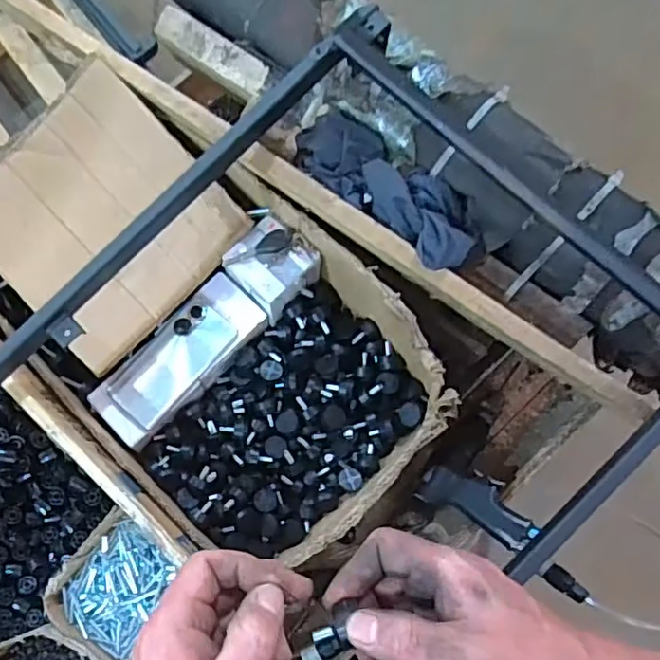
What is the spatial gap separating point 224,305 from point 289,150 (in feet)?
0.615

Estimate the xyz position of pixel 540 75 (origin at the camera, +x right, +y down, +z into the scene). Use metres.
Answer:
(0.562, -0.672, 2.013)

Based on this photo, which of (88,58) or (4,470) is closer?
(4,470)

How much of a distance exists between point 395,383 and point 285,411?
5.28 inches

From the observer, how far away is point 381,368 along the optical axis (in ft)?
2.521

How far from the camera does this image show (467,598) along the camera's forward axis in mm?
332

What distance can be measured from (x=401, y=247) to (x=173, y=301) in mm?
264

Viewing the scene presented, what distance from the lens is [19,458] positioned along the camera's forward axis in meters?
0.680

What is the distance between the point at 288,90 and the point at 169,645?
570 mm

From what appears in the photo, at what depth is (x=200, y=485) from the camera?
704 millimetres

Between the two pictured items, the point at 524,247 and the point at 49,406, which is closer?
the point at 49,406

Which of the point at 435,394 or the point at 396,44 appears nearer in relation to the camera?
the point at 435,394

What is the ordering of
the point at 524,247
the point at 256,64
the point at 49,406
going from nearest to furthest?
the point at 49,406 → the point at 524,247 → the point at 256,64

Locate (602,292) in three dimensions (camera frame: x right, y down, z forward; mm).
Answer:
(261, -28, 677)

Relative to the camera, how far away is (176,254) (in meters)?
0.746

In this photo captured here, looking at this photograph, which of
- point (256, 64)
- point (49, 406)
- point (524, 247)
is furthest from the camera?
point (256, 64)

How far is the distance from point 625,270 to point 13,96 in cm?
171.0

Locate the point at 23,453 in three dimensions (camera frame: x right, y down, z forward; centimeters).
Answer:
(-35.8, 14.3, 68.0)

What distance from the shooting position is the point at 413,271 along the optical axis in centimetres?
69.0

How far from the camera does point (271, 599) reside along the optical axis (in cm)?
33.0

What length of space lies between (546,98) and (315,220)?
151.8cm

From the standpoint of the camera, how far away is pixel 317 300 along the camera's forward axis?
2.576 feet

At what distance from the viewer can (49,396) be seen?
2.130 feet
